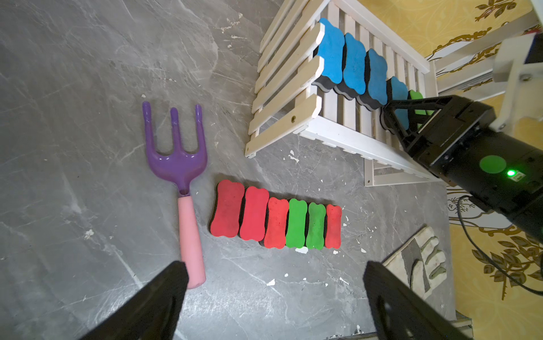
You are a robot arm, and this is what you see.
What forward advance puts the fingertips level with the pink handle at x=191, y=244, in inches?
4.1 inches.
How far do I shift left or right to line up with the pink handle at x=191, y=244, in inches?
Left: 3.9 inches.
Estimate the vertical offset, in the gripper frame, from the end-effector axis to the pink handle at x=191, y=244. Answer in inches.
Down: 3.9 inches.
